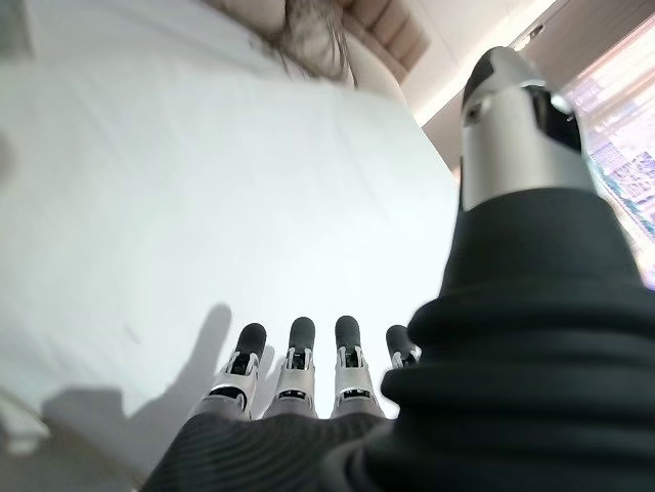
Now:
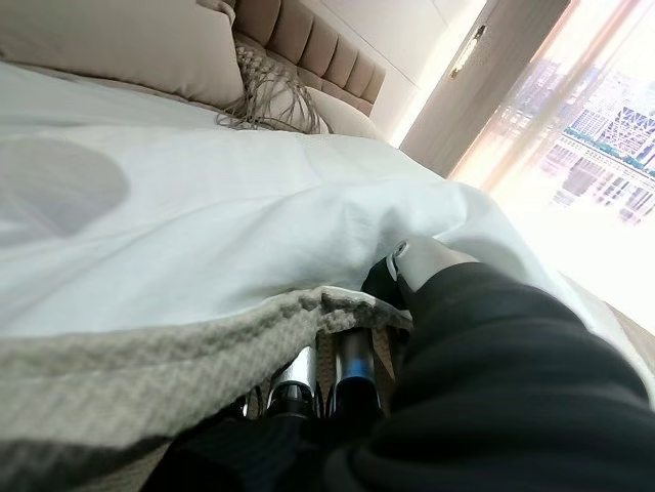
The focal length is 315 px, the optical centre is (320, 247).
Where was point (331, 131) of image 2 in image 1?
[356, 88]
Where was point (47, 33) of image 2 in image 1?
out of view
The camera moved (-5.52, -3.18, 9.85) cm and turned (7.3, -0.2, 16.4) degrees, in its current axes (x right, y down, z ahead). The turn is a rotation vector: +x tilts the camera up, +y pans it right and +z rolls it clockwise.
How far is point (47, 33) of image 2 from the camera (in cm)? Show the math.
In image 1: out of view, so can't triangulate
Estimated depth ≈ 62.3 cm
